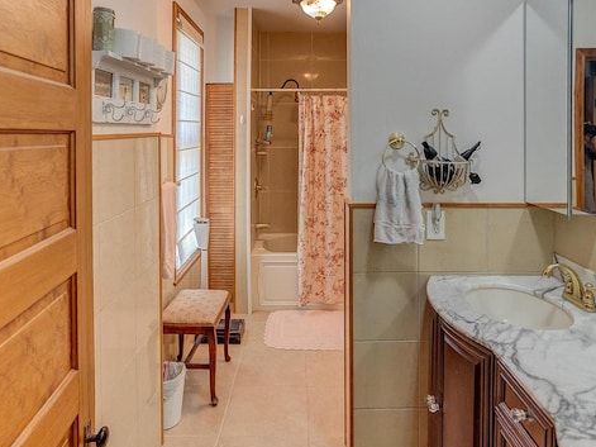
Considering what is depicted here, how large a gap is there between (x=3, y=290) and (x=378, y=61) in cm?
188

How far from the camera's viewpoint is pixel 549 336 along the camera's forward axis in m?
1.68

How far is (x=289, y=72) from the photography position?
5573mm

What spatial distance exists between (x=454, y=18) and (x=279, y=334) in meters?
2.76

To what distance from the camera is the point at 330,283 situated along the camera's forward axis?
4.93 m

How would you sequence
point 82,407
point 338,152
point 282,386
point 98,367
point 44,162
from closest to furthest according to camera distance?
point 44,162
point 82,407
point 98,367
point 282,386
point 338,152

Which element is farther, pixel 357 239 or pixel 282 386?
pixel 282 386

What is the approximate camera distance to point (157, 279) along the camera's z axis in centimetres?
269

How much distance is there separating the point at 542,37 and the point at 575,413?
1.59m

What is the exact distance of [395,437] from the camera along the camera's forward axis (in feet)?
8.31

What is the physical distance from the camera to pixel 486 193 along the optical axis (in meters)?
2.45

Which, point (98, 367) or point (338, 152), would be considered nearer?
point (98, 367)

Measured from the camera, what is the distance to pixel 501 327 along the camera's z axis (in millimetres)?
1783

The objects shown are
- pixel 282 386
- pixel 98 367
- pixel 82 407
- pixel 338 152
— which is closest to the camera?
pixel 82 407

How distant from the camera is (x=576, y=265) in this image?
7.40 ft

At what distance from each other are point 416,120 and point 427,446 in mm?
1404

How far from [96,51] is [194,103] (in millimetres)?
2550

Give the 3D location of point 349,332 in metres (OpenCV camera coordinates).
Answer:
(0.22, 0.47, 2.51)

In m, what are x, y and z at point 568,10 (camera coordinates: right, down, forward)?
(0.99, -0.77, 2.15)

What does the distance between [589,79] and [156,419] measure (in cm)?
229

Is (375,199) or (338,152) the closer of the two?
(375,199)

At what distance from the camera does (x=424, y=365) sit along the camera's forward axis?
249 centimetres

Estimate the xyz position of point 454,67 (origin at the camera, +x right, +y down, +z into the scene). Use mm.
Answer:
(641, -635, 2397)
